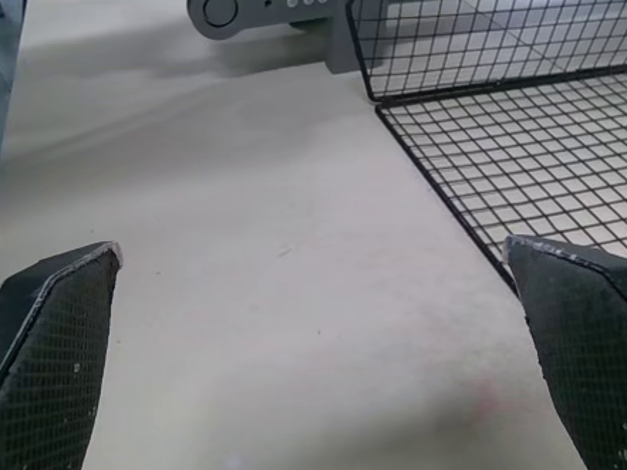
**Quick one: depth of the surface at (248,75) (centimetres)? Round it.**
about 39 centimetres

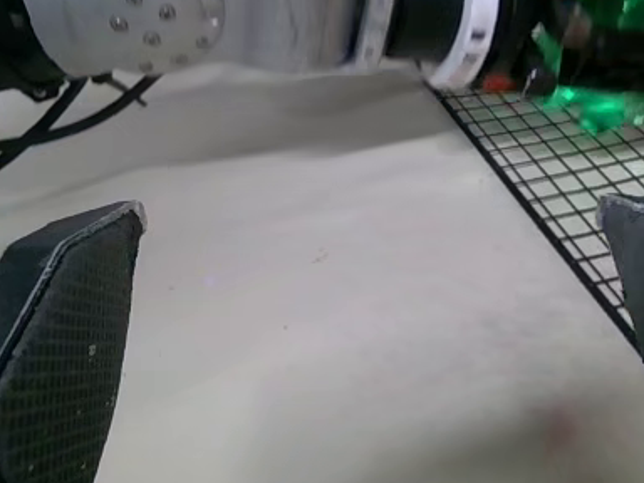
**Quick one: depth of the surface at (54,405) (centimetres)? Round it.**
about 7 centimetres

